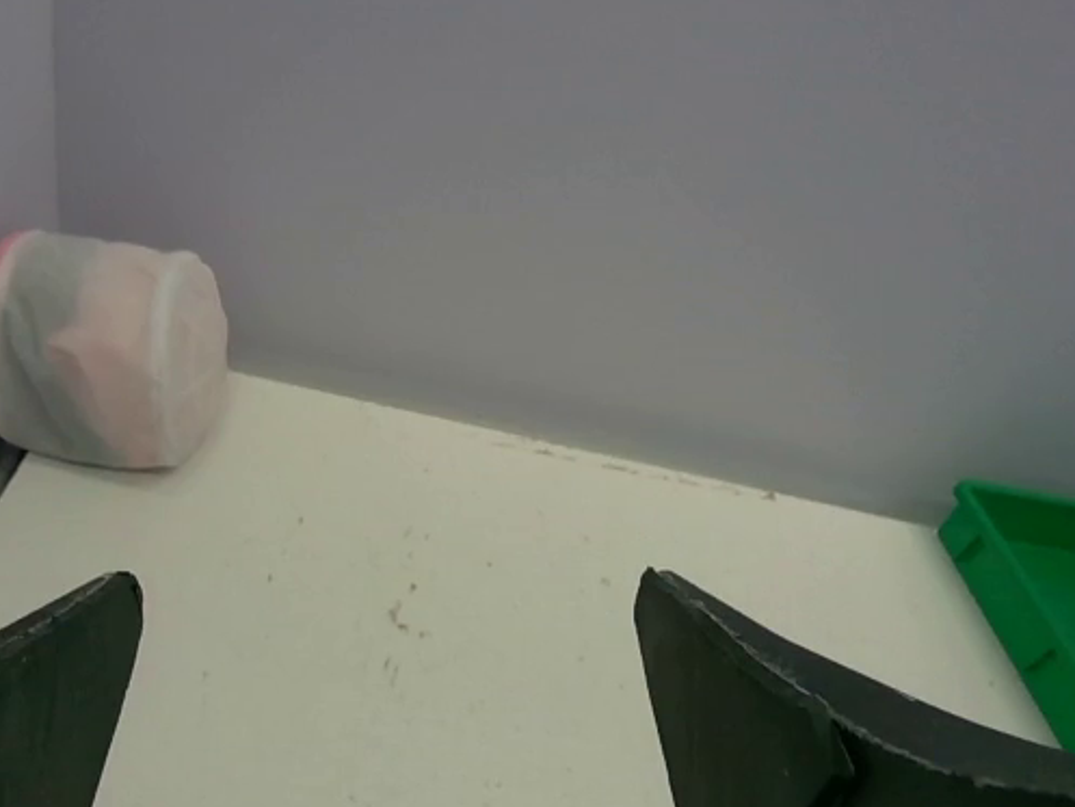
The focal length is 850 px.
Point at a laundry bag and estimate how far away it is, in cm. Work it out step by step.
Position in the image: (94, 340)
Edge pixels: (79, 462), (111, 244)
Apparent size = √((111 - 79)² + (462 - 244)²) = 220 px
Physical size ≈ 16.8 cm
Distance from the camera = focal length × physical size / apparent size = 850 × 16.8 / 220 = 64.9 cm
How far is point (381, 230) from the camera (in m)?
0.711
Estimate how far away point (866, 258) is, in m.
0.698
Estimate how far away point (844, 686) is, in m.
0.094
